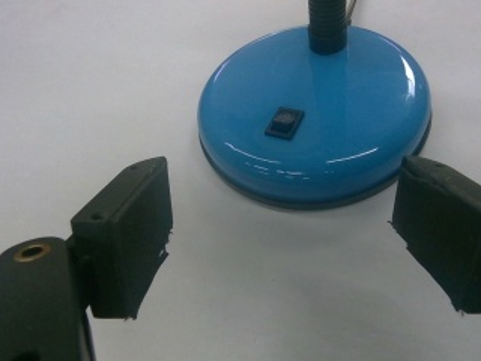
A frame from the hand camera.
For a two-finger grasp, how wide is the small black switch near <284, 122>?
1.4 centimeters or so.
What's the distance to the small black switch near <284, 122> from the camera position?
The small black switch near <284, 122> sits about 17.6 centimeters away.
